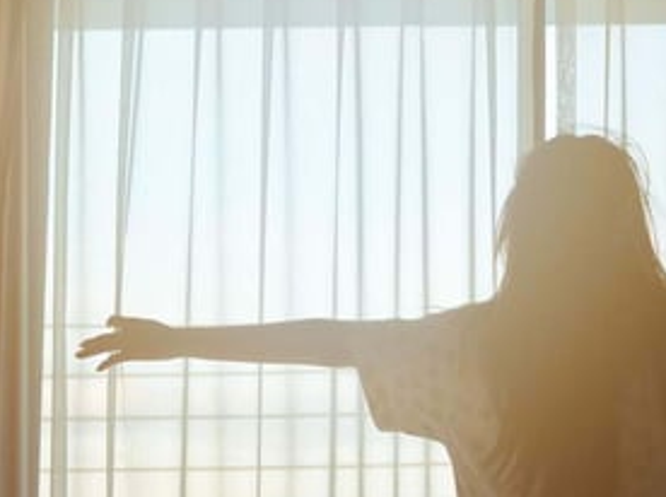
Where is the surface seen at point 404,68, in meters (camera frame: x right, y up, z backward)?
(0.15, 0.37, -3.43)

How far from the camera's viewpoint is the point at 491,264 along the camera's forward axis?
332cm

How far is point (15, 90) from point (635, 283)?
1.74 meters

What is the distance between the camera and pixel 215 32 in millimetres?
3462

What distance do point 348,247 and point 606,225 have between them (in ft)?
4.05

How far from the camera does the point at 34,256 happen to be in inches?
136

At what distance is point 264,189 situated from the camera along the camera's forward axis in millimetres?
3383

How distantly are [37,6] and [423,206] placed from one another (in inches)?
37.1

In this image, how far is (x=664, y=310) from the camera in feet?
7.07

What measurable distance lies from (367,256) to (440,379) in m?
1.14

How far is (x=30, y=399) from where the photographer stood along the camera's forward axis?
3.41 metres

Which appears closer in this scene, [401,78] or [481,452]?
[481,452]

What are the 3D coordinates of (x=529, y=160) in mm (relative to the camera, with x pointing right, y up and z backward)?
(275, 122, -2278)

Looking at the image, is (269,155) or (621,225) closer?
(621,225)

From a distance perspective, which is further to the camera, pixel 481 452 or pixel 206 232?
pixel 206 232

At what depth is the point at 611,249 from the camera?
217 cm

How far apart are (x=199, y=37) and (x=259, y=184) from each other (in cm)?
34

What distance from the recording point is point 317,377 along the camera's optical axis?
333 cm

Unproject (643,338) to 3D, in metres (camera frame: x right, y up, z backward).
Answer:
(0.41, -0.12, -2.13)

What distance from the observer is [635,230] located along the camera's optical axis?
86.4 inches

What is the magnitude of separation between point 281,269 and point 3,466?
72 centimetres
